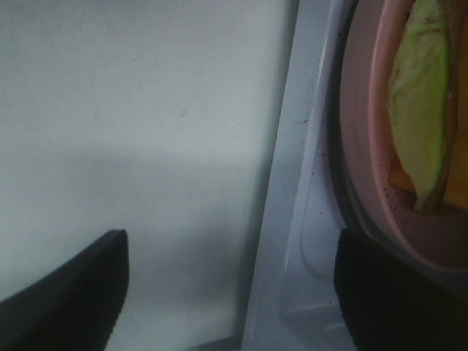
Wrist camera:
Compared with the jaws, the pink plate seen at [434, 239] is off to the right.
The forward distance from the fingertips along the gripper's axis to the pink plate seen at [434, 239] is 75 millimetres.
